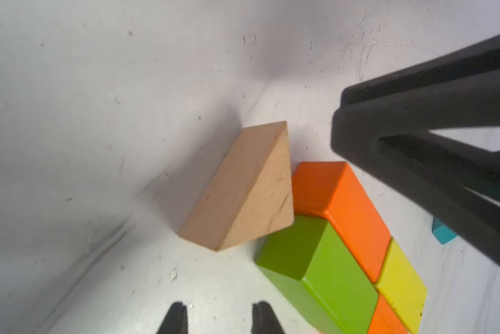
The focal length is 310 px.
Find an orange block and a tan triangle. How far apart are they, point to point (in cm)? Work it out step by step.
Orange block: at (342, 208), depth ≈ 14.7 cm
Tan triangle: at (239, 188), depth ≈ 11.8 cm
Offset in the image plane ≈ 5.3 cm
Depth offset = 14.7 - 11.8 = 2.9 cm
Straight-line distance = √(offset in the image plane² + depth offset²) = √(5.3² + 2.9²) = 6.0 cm
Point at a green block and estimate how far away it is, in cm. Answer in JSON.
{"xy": [319, 273], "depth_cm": 13.4}
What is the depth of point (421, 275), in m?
0.268
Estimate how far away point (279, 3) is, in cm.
16.9
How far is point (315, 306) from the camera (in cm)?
14.2
